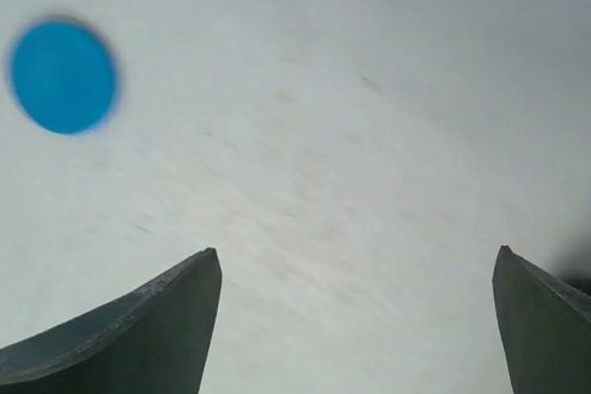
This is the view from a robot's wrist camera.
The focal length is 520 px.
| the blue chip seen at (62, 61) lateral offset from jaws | Left 134 millimetres. |
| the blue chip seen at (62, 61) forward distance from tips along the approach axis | 118 millimetres. |
